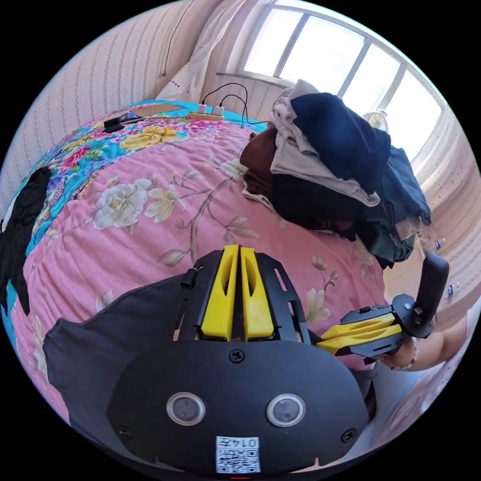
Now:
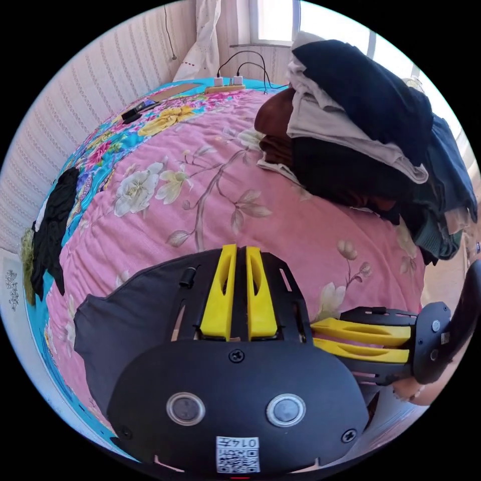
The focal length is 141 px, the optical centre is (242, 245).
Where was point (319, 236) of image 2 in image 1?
[297, 253]
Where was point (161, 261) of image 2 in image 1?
[153, 281]
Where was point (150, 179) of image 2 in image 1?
[137, 194]
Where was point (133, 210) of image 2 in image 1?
[116, 225]
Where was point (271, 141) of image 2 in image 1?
[254, 174]
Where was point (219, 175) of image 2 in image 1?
[208, 199]
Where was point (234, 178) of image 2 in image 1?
[223, 204]
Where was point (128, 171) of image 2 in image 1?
[110, 182]
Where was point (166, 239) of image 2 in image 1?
[158, 258]
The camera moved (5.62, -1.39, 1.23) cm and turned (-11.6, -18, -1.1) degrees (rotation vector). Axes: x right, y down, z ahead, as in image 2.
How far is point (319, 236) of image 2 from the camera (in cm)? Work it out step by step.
In image 1: (297, 253)
Lens distortion: too large to triangulate
Estimated depth ≈ 18.2 cm
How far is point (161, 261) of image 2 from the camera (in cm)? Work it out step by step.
In image 1: (153, 281)
Lens distortion: too large to triangulate
Estimated depth ≈ 18.1 cm
